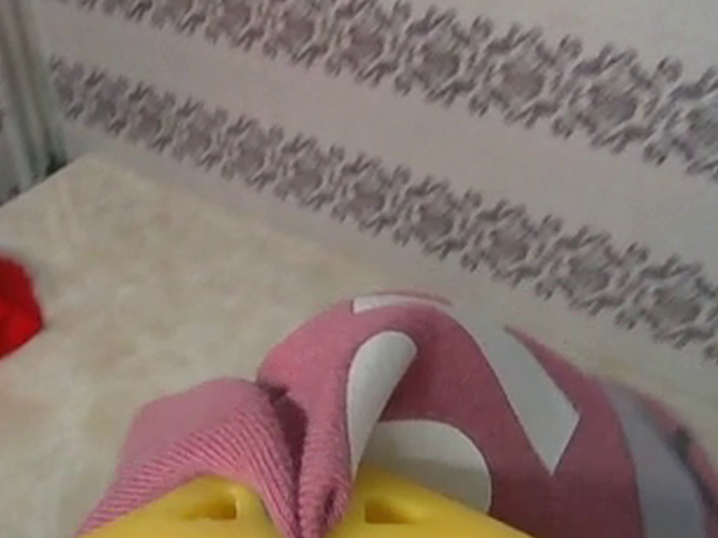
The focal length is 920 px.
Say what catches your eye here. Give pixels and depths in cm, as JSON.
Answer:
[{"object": "cloth", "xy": [408, 403], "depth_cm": 9.9}]

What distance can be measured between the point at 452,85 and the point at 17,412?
1.251 feet

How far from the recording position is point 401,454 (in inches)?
3.86

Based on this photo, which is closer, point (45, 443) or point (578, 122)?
point (578, 122)

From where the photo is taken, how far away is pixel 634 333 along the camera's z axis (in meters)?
0.647

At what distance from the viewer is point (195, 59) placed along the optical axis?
75.3 cm

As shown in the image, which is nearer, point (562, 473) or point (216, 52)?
point (562, 473)

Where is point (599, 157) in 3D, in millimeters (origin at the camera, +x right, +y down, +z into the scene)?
(152, -71, 588)

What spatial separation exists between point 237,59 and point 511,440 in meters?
0.656

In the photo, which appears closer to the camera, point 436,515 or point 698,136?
point 436,515

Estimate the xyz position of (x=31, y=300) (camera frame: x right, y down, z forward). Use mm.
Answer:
(-264, 25, 734)

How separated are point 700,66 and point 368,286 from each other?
0.319 meters

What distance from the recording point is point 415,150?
2.205ft

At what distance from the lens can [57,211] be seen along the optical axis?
0.844 meters

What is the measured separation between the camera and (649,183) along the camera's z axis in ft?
1.899

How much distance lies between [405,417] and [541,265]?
0.577 m

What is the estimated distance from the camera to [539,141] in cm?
60.7

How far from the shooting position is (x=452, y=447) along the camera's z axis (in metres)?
0.101
